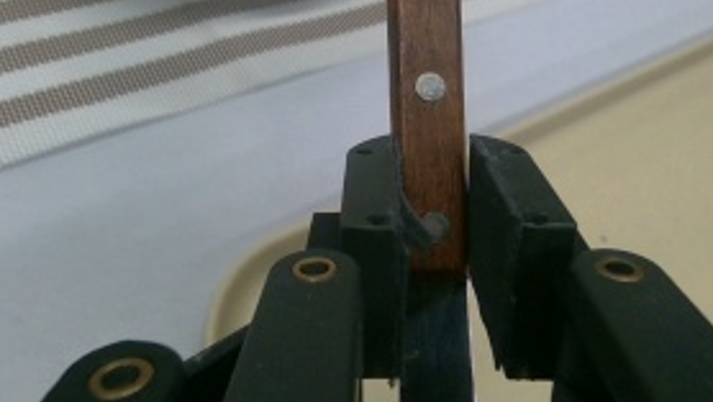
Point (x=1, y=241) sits 16.9 cm from the camera.
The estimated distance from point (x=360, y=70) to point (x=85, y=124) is 10.3 cm.
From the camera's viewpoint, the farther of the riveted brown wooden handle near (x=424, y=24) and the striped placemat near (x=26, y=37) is the striped placemat.
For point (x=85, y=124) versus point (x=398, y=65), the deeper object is point (x=85, y=124).
